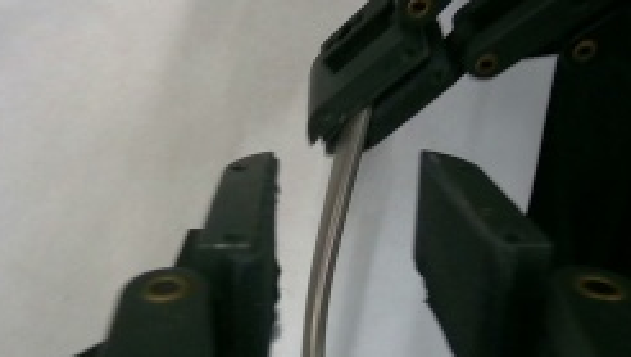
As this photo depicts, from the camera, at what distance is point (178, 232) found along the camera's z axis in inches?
7.44

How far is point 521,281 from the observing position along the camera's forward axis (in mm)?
73

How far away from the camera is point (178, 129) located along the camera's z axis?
0.195 metres

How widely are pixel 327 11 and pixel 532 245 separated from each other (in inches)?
6.16

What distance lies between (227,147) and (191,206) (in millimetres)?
24

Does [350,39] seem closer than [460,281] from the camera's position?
No

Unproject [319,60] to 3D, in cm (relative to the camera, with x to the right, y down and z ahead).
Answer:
(0.1, -3.4, 15.7)

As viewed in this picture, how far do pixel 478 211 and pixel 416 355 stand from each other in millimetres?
122

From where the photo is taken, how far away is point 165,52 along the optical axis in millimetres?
200

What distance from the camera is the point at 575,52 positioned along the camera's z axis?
13.1 cm

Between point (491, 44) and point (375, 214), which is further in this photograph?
point (375, 214)

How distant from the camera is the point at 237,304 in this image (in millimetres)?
75

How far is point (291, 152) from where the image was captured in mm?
199

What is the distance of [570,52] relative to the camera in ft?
0.433

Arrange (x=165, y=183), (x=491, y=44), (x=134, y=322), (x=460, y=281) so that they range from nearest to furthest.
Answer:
(x=134, y=322), (x=460, y=281), (x=491, y=44), (x=165, y=183)

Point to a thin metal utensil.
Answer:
(324, 276)

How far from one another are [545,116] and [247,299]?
171mm

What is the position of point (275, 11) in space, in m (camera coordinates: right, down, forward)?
(-0.015, -0.063, 0.208)
